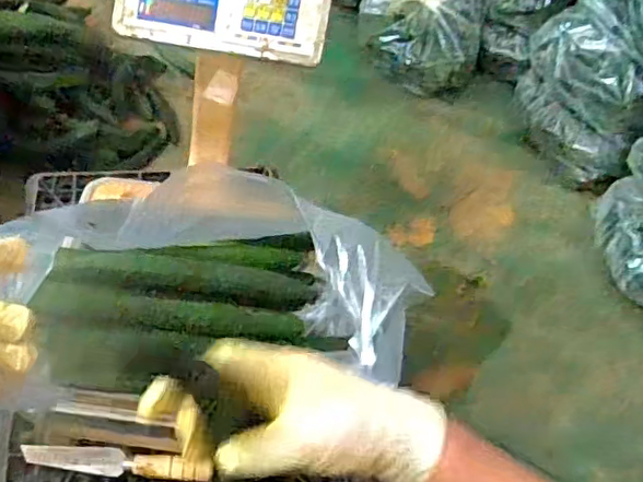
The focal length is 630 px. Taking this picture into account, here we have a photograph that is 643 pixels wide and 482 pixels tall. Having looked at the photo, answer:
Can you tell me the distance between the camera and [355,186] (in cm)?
137.0

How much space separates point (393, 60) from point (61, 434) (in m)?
1.24

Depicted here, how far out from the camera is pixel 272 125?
4.727 ft

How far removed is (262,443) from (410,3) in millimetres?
1461

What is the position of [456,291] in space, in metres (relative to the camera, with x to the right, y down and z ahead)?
(0.249, 0.094, 1.234)

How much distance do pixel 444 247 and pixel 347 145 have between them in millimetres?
332

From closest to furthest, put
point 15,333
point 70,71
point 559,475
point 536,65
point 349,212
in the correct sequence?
point 15,333 → point 559,475 → point 70,71 → point 349,212 → point 536,65

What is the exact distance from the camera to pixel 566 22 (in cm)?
144.8

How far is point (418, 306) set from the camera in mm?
1258

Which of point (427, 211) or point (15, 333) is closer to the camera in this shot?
point (15, 333)

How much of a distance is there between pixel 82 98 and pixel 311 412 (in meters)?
1.01

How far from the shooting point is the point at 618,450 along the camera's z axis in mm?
1223

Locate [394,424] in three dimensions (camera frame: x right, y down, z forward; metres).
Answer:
(0.040, 0.105, 0.371)

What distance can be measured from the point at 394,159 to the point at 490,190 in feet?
0.74

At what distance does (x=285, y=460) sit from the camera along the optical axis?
0.36m

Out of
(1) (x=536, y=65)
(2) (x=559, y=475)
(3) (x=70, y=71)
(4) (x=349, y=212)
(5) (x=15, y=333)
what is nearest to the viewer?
(5) (x=15, y=333)

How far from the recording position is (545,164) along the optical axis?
1490 millimetres

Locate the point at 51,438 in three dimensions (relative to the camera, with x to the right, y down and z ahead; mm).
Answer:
(-294, 216, 661)

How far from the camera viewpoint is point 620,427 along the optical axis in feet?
4.03

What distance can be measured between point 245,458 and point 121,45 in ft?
3.85

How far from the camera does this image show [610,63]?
4.423 ft

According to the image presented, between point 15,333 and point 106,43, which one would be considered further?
point 106,43
